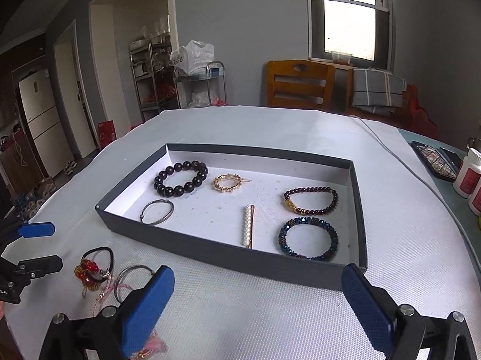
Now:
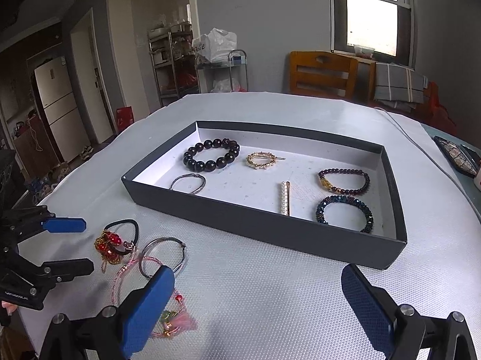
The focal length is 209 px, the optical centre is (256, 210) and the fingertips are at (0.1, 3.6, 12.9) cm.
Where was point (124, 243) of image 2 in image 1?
[100, 271]
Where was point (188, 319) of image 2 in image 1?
[159, 343]
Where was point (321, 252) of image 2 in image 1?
[282, 279]
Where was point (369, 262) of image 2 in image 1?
[330, 286]
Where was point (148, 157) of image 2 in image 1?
[120, 184]
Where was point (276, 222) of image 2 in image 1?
[233, 253]
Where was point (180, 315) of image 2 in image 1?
[152, 339]
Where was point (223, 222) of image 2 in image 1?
[187, 251]
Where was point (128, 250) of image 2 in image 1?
[104, 278]
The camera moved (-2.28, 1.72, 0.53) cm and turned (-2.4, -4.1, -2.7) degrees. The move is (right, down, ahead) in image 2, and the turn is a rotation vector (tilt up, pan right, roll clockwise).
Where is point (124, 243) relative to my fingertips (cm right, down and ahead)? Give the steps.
In image 1: (100, 271)
Lens distortion: too large to triangulate
Estimated depth ≈ 17.8 cm
Right of the camera ≈ -13.3 cm
Down from the camera ≈ 3.3 cm
From the fingertips = (right, down, depth) - fingertips = (-13.3, 3.3, 17.8) - (0.1, 3.6, 12.9) = (-13.4, -0.3, 4.9) cm
Between the fingers? no
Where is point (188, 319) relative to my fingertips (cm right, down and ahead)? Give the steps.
In image 1: (159, 343)
Lens distortion: too large to triangulate
Estimated depth ≈ 13.0 cm
Right of the camera ≈ -4.8 cm
Down from the camera ≈ 7.9 cm
From the fingertips = (right, down, depth) - fingertips = (-4.8, 7.9, 13.0) - (0.1, 3.6, 12.9) = (-4.9, 4.3, 0.1) cm
Between the fingers? no
